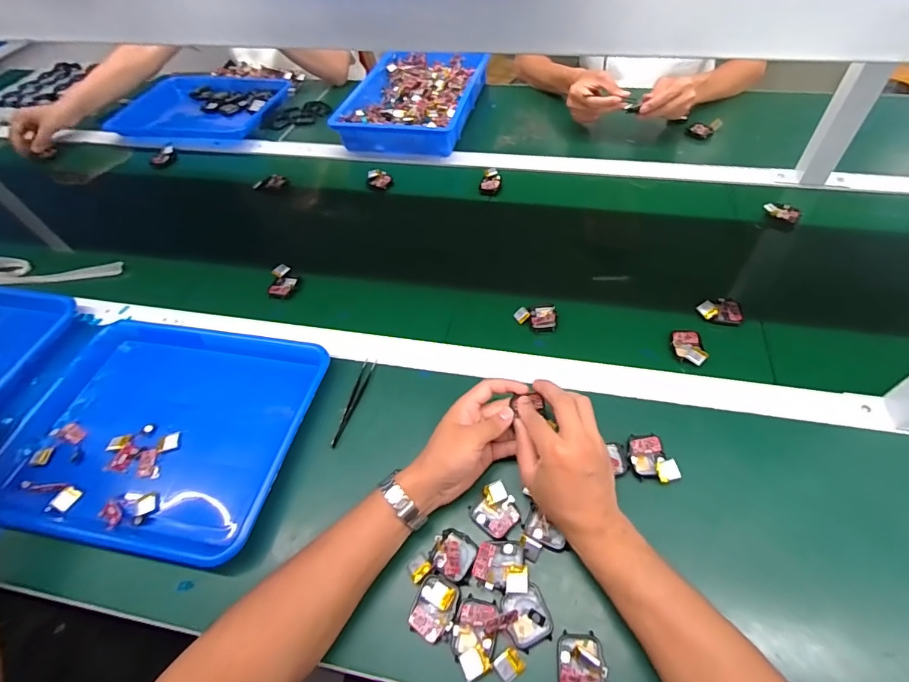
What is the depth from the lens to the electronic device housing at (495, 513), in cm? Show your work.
Opposite edges: (484, 486), (519, 522)
Real size across the view ≈ 5.1 cm
Size in the image = √((519 − 484)² + (522 − 486)²) = 50 px
Focal length ≈ 450 px
Depth = focal length × real size / size in the image = 450 × 5.1 / 50 = 45.9 cm
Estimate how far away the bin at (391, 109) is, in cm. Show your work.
Opposite edges: (328, 124), (488, 56)
Real size across the view ≈ 37.5 cm
Size in the image = √((488 − 328)² + (124 − 56)²) = 174 px
Depth = focal length × real size / size in the image = 450 × 37.5 / 174 = 97.0 cm
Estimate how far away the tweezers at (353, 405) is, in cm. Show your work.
Opposite edges: (371, 361), (334, 448)
Real size across the view ≈ 11.5 cm
Size in the image = √((371 − 334)² + (448 − 361)²) = 95 px
Depth = focal length × real size / size in the image = 450 × 11.5 / 95 = 54.5 cm
